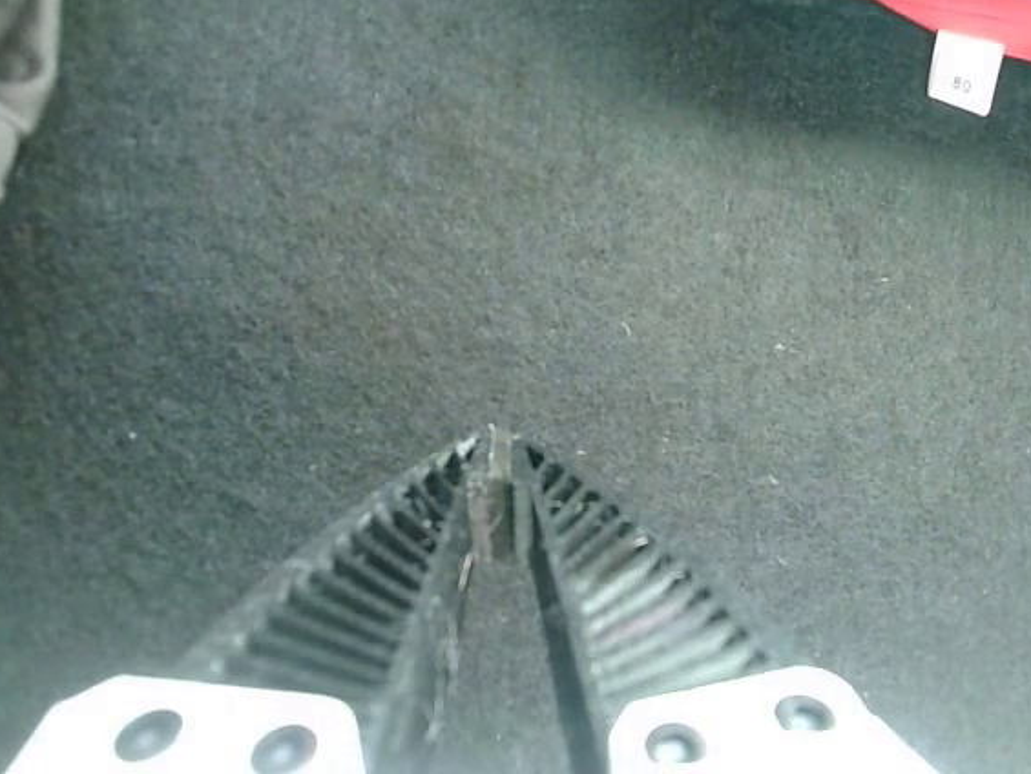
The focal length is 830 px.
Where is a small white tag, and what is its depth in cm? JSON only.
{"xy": [964, 75], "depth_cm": 17.9}
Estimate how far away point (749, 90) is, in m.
0.170
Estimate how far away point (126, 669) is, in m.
0.130
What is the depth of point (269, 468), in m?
0.139
